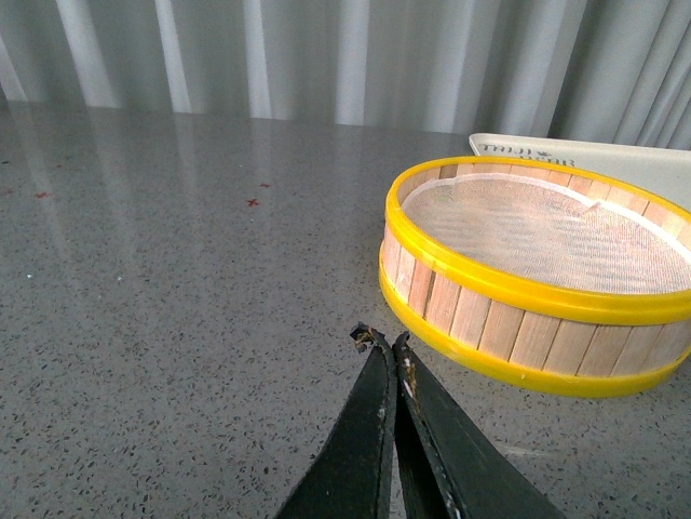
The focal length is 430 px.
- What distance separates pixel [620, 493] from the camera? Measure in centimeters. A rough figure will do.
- 19 centimeters from the camera.
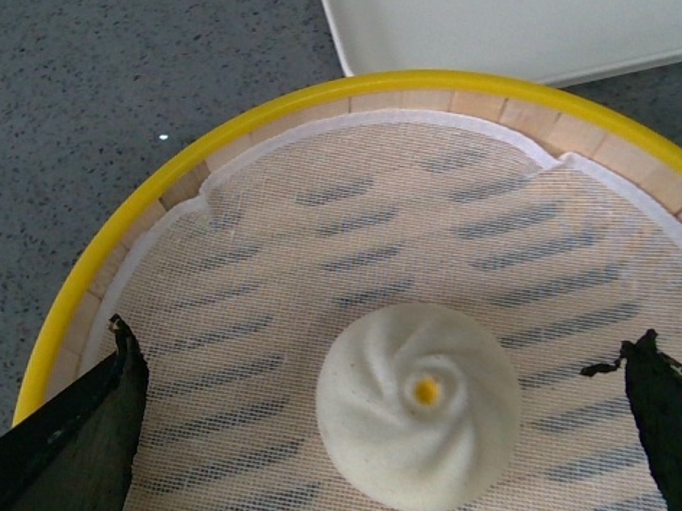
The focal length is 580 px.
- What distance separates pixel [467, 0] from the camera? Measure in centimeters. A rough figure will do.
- 28 centimeters from the camera.
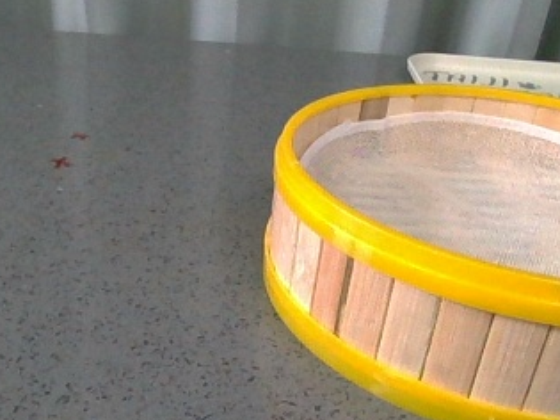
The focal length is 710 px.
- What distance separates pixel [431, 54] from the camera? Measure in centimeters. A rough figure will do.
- 74 centimeters from the camera.
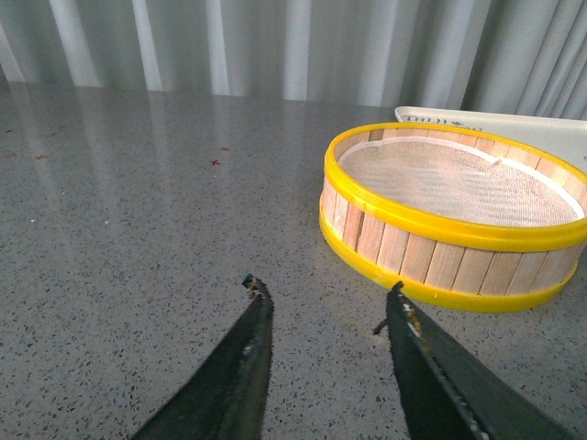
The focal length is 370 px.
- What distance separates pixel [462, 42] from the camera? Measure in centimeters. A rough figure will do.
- 63 centimeters from the camera.
